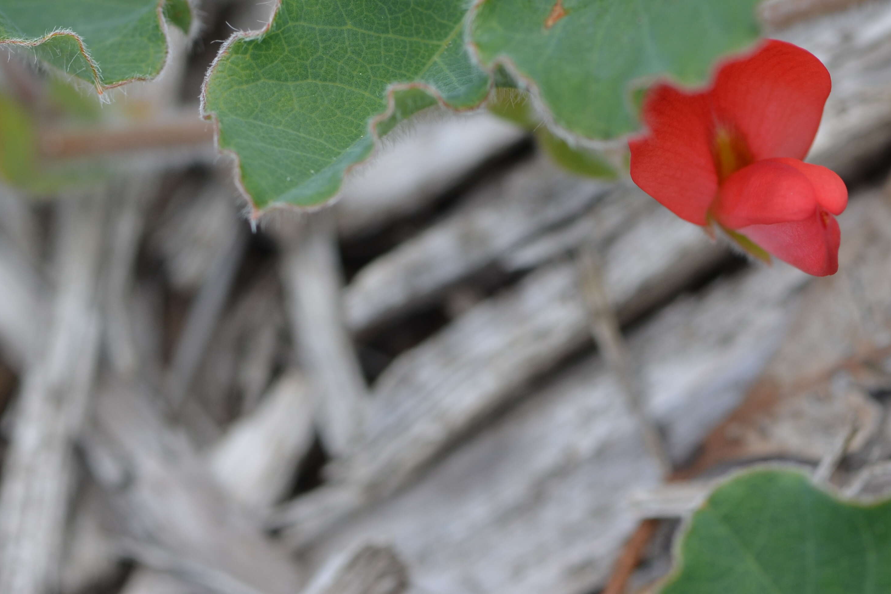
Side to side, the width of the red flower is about 1.3cm.
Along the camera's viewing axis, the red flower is 10.6cm out.
